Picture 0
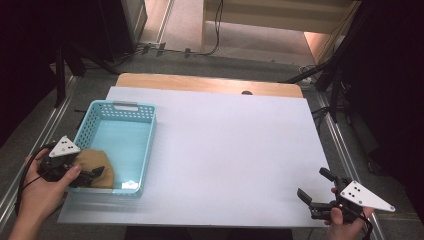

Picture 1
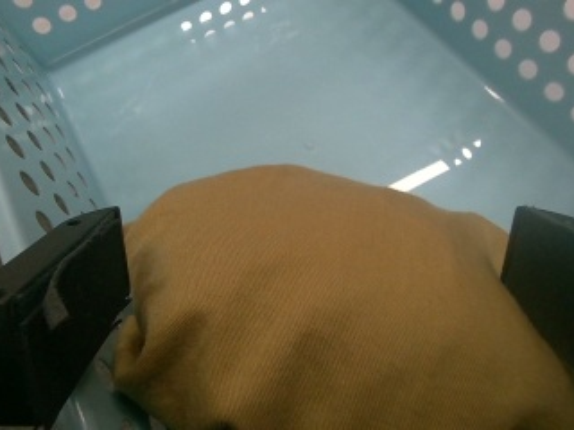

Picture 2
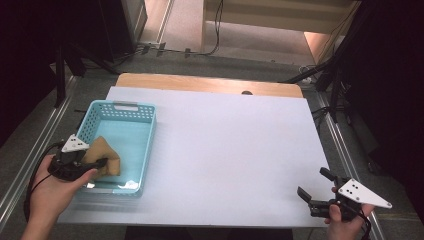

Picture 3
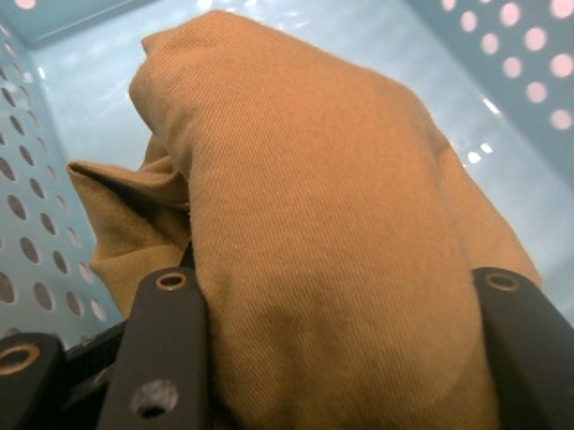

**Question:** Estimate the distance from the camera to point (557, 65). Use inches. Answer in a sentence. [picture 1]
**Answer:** From the lens, point (557, 65) is about 6.6 in away.

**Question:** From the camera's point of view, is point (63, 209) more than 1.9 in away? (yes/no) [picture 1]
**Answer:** Yes

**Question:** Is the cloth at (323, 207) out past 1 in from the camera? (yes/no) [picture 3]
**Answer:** Yes

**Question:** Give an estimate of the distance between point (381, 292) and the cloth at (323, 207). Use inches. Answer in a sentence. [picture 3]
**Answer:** As the crow flies, point (381, 292) to the cloth at (323, 207) is 0.7 in.

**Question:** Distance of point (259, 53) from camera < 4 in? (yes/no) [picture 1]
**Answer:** No

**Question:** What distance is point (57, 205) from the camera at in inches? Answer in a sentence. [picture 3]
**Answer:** The camera's distance to point (57, 205) comes out to 5.9 in.

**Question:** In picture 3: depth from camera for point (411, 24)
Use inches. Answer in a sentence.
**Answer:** Looking through the camera, point (411, 24) is about 8.3 in away.

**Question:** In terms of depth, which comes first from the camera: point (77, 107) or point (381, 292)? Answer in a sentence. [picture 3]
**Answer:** Of point (77, 107) and point (381, 292), nearest the camera position is point (381, 292).

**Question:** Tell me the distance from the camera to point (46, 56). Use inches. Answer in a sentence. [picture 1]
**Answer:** The depth of point (46, 56) is 8.6 in.

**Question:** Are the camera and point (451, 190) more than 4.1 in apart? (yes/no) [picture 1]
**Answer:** Yes

